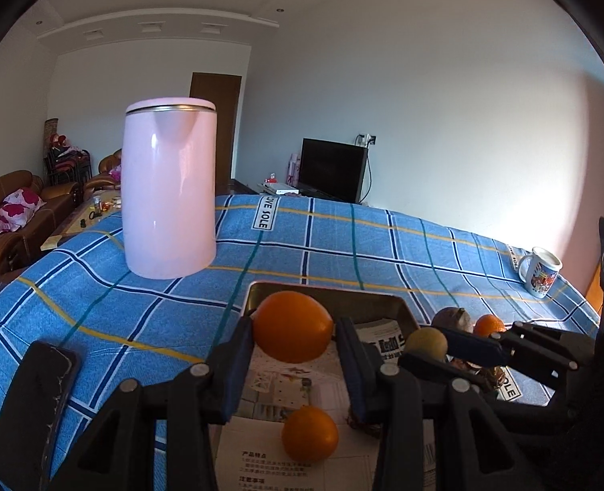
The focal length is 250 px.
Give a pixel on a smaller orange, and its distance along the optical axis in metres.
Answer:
[310, 433], 0.107 metres

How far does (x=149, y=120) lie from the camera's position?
197mm

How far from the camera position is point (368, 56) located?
1.505 meters

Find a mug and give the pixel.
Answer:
[540, 276]

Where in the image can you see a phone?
(37, 411)

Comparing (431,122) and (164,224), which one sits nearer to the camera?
(164,224)

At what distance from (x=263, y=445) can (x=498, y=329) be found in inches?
11.10

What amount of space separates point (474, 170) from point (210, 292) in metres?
1.429

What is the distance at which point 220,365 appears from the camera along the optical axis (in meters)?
0.077

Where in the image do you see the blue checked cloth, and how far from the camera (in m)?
(341, 243), 0.408 m

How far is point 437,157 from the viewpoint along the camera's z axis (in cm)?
126.8

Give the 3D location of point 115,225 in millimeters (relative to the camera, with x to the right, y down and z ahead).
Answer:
(-306, -38, 317)

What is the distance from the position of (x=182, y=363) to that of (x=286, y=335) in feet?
0.397

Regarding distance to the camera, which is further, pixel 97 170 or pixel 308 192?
pixel 97 170

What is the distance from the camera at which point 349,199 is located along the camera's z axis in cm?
172.3

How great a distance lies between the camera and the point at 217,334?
205 millimetres

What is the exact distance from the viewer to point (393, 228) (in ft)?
1.463

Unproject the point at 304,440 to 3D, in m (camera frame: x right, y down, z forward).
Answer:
(0.002, 0.106, 0.104)

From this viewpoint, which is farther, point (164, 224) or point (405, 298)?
point (405, 298)

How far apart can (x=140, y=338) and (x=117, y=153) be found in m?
3.803

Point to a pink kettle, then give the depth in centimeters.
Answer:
(168, 203), 24.5 centimeters

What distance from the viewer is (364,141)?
5.565 feet

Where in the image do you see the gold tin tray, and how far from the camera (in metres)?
(322, 293), 0.229 metres
